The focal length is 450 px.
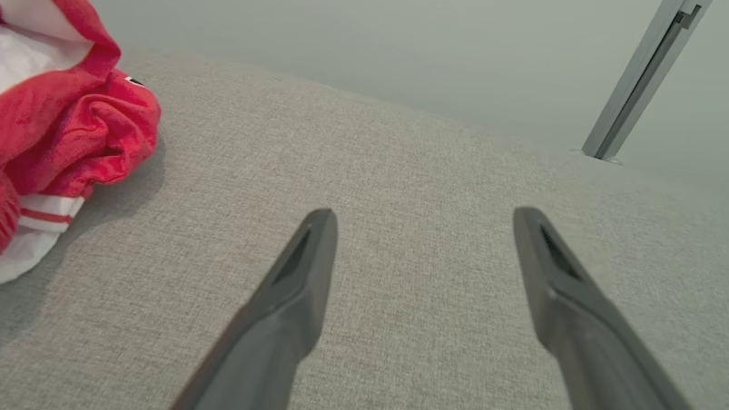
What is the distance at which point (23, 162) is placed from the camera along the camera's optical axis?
20.3 centimetres

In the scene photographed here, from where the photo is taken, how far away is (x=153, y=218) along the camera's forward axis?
9.90 inches

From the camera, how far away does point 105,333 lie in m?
0.201

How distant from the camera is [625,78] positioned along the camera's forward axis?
0.622 metres

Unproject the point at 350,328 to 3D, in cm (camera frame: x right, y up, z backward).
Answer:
(-0.6, -5.8, -21.5)

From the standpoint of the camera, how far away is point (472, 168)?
0.346 m

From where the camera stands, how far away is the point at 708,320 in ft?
0.820

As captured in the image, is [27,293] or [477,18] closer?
[27,293]

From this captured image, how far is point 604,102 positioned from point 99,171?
2.188 feet

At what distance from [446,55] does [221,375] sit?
0.651m

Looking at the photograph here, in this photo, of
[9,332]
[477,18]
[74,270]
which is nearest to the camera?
[9,332]

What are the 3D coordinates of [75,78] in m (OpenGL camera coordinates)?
(-0.135, 0.060, -0.227)

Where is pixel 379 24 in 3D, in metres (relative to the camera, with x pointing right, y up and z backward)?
(0.021, 0.265, -0.646)

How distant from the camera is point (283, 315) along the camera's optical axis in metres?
0.080

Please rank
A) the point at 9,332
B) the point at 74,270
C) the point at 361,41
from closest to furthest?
the point at 9,332
the point at 74,270
the point at 361,41

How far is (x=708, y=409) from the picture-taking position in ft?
0.665

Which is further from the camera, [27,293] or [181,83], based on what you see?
[181,83]

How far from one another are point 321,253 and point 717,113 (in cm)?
79.5

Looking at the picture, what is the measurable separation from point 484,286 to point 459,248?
2.9 centimetres

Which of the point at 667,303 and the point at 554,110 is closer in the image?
the point at 667,303

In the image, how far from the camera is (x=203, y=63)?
432 mm

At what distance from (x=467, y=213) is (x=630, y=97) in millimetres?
534

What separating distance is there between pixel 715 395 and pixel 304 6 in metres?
0.648
